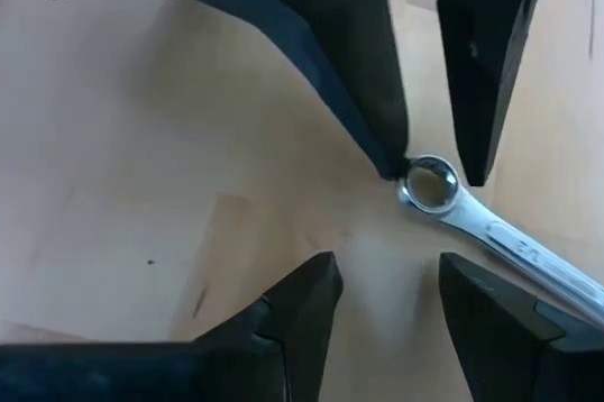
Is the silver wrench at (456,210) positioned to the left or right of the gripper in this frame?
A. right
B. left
A
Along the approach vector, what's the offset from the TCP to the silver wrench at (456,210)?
0.010m.
